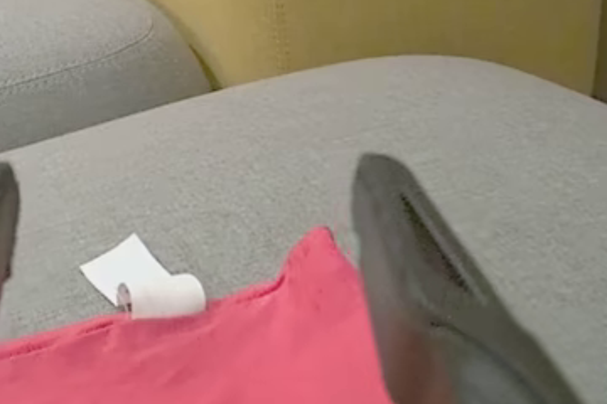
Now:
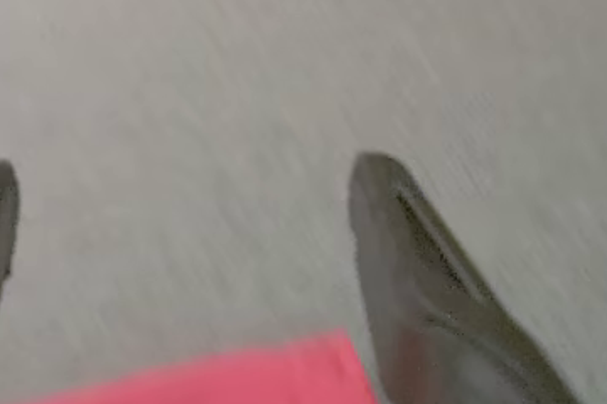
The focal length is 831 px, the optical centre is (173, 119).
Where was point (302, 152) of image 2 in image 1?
[245, 224]
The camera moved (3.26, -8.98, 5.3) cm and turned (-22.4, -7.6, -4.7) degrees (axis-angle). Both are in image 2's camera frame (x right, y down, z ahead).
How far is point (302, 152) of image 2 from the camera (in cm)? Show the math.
In image 1: (245, 224)
Lens distortion: small
With the camera's turn undone = (245, 224) rotated by (22.4, 7.6, 4.7) degrees = (367, -97)
Shift in y = -97 - 152 = -249 px
Pixels from centre = -97 - 119 = -216 px
Depth = (focal length * move down - pixels from centre * move ahead) / shift = (831 * (-8.98) - (-216) * 5.3) / (-249) = (-7462.38 - (-1144.8)) / (-249) = -6317.58 / (-249) = 25.4 cm
